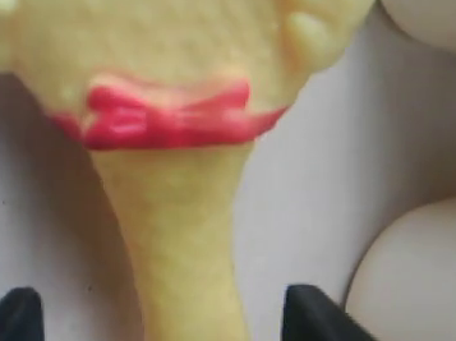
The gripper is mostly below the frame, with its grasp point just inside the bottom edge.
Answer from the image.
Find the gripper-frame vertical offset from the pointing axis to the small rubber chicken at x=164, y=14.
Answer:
up 2.3 inches
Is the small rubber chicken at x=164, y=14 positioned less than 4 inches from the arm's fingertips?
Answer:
yes
